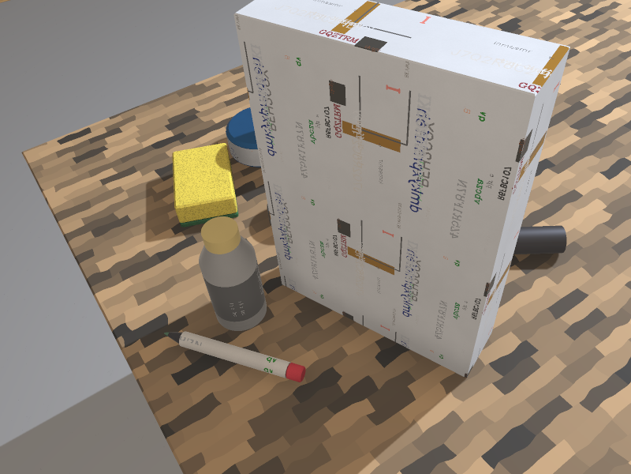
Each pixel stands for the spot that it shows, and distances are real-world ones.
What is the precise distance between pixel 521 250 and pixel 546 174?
0.444ft

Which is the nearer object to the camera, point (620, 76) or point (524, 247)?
point (524, 247)

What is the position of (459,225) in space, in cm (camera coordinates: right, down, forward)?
(9.2, -0.7, 36.8)

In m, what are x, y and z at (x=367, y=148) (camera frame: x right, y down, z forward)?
(0.034, -0.057, 0.371)

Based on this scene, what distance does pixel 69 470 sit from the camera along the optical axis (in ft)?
4.644

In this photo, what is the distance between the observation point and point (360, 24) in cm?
34.0

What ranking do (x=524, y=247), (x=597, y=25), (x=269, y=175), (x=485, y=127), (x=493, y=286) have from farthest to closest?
(x=597, y=25) > (x=524, y=247) > (x=269, y=175) > (x=493, y=286) > (x=485, y=127)

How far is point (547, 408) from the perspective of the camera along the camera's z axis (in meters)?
0.457

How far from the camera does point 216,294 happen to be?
0.492 metres

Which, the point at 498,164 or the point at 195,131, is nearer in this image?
the point at 498,164

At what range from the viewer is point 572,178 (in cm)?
63.4

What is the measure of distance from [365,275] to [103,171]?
1.290 feet

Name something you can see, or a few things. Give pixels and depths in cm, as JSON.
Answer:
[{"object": "sponge", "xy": [203, 185], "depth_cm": 62.2}, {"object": "marker", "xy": [239, 355], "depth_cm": 49.5}, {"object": "box", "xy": [397, 161], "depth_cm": 36.3}, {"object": "bottle", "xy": [231, 275], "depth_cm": 47.2}]

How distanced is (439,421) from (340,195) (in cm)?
19.7

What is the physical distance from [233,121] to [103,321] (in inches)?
47.97

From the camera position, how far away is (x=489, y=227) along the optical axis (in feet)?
1.161

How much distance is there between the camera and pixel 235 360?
49.6 cm

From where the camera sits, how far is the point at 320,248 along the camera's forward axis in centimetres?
47.9
